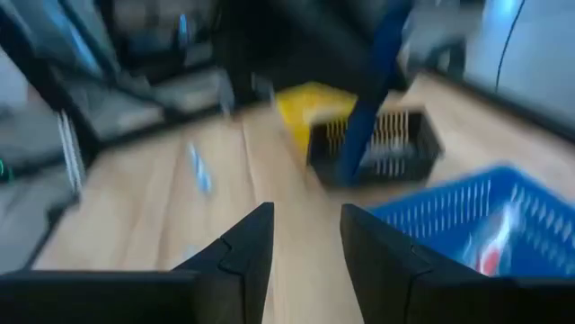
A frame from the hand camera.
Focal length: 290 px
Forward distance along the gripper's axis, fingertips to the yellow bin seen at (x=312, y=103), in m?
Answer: 0.445 metres
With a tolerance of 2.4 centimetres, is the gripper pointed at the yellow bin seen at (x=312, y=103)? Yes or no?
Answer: no
